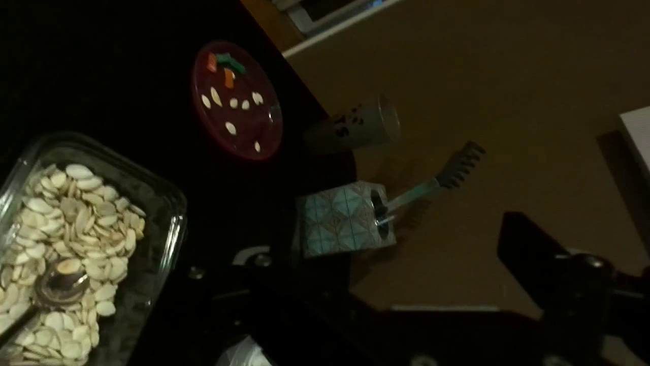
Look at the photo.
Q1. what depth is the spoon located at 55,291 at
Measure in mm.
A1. 292 mm, roughly.

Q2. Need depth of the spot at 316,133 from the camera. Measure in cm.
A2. Maybe 70.9 cm.

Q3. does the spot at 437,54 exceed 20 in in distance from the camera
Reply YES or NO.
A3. YES

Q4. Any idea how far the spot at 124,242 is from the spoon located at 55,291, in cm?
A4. I'd say 6.3 cm.

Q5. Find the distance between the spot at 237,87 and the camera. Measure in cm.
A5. Its depth is about 57.0 cm.

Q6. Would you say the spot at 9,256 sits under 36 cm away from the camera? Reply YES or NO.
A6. YES

